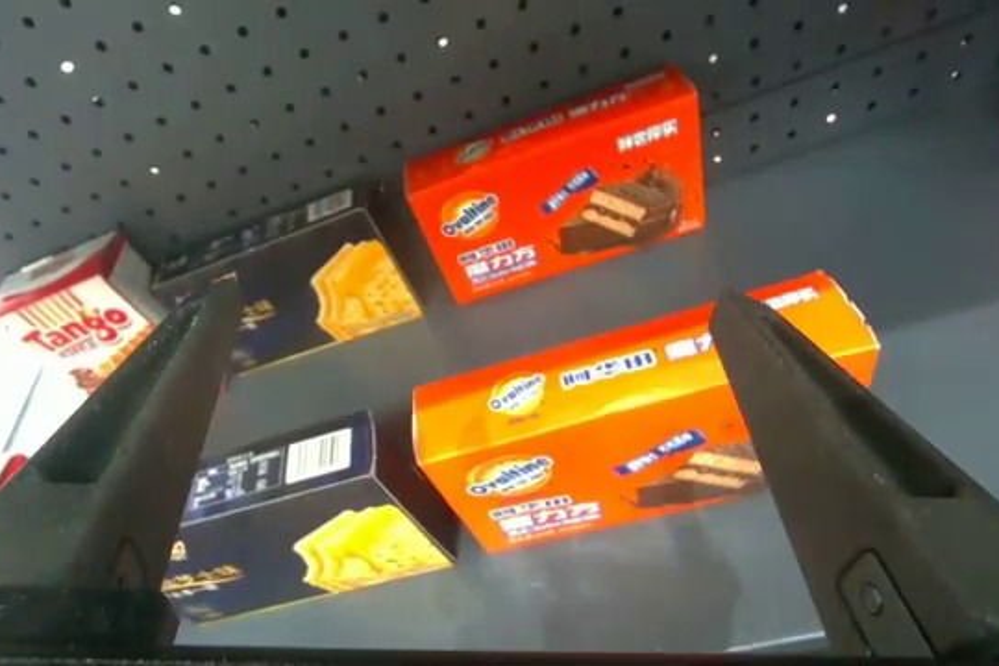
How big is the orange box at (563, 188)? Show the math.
Physical size ≈ 17.5 cm
Edge pixels: (426, 234), (700, 143)
Apparent size = √((700 - 426)² + (234 - 143)²) = 289 px
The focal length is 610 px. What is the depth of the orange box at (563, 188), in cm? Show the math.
Depth = focal length · physical size / apparent size = 610 · 17.5 / 289 = 36.9 cm
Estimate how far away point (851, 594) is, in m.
0.082
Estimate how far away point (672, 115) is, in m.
0.349
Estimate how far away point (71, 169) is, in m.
0.383
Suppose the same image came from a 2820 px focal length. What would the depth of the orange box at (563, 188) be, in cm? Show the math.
Depth = focal length · physical size / apparent size = 2820 · 17.5 / 289 = 170.8 cm
